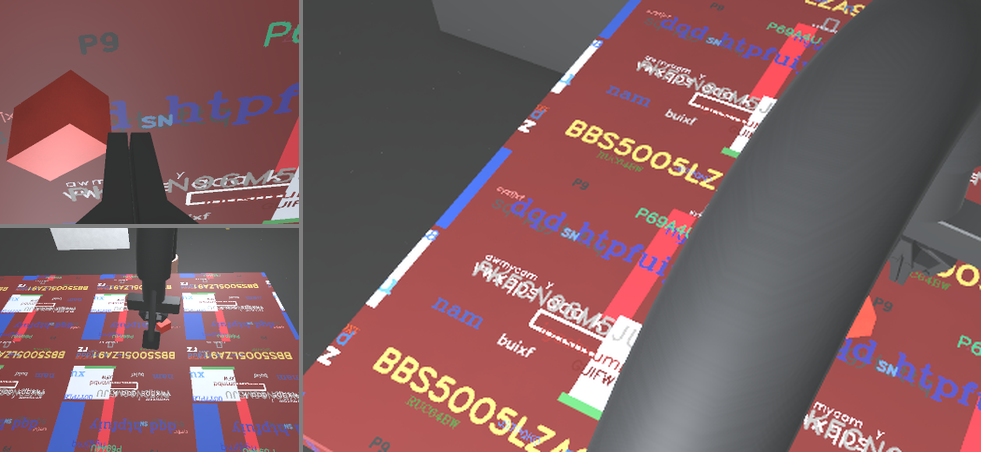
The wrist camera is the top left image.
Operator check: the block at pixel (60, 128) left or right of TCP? Left.
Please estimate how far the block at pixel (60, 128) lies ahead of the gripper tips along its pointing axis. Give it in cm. About 2.3 cm.
